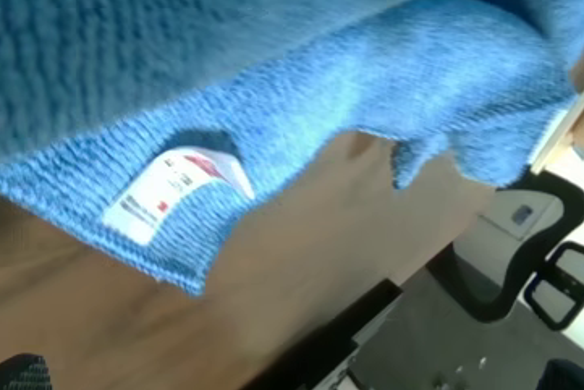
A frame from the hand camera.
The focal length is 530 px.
(1) L/R offset to the white tag from the tips (mm)?
Solution: 25 mm to the left.
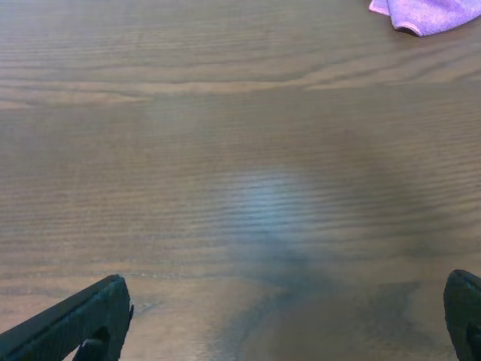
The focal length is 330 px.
(2) L/R offset to the cloth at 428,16 from the tips (mm)?
Solution: 153 mm to the right.
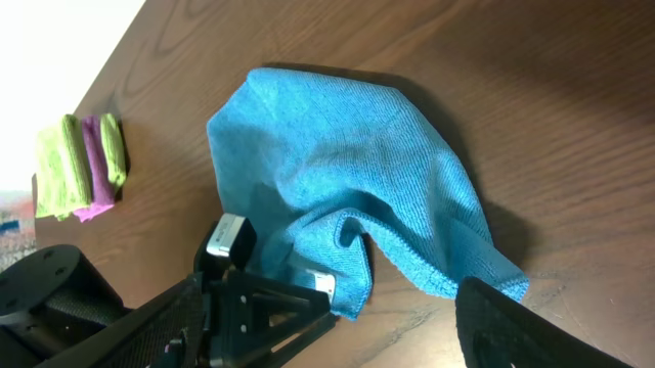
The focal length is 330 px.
(3) L/R offset to the cloth at 340,169 from the tips (mm)?
Solution: 10 mm to the right.
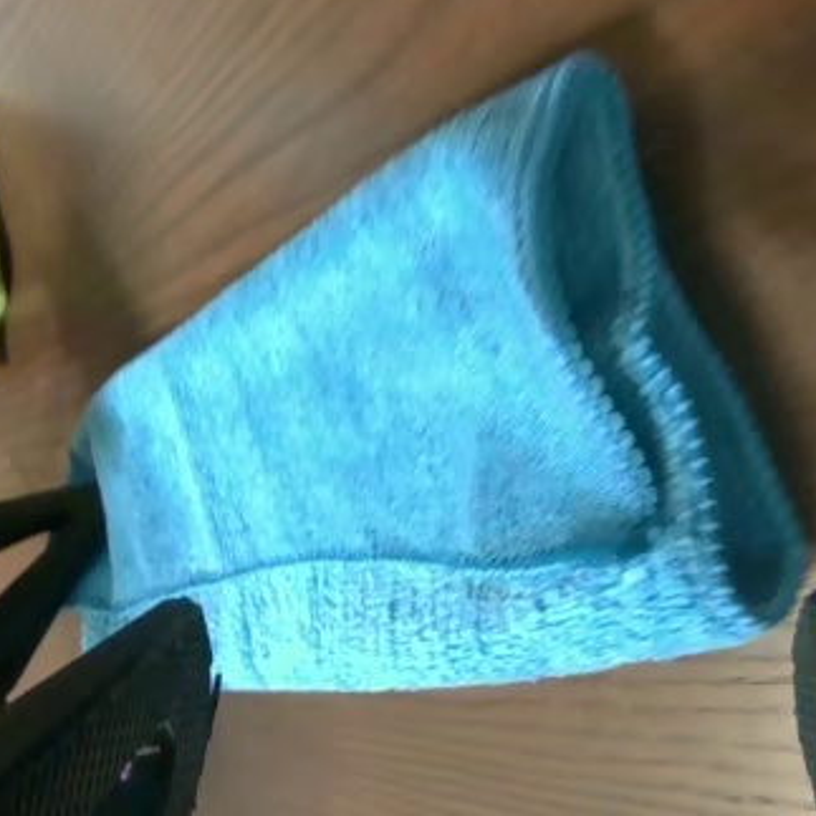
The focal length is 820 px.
(4) L/R offset to the cloth at 425,458 from the tips (mm)?
Solution: 13 mm to the left.
